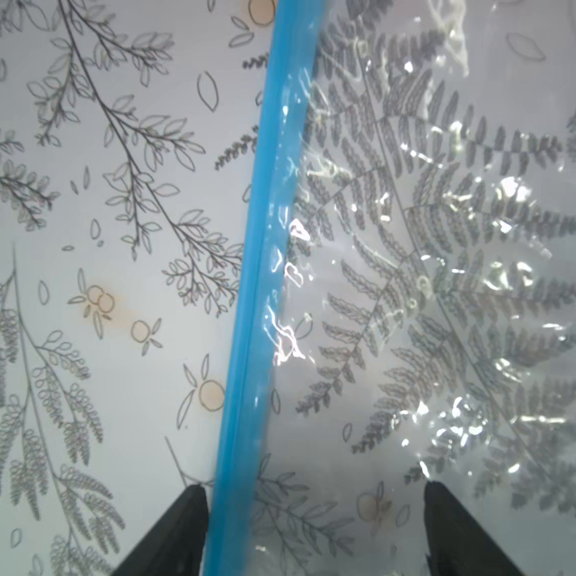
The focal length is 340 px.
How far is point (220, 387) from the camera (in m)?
0.105
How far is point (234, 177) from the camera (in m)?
0.104
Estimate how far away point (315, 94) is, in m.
0.103
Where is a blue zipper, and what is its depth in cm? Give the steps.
Position in the image: (255, 296)
Endpoints: (238, 301), (279, 307)
Apparent size = √((279 − 238)² + (307 − 301)²) = 41 px
Actual size ≈ 1.3 cm
Depth = focal length × actual size ÷ apparent size = 340 × 1.3 ÷ 41 = 10.8 cm
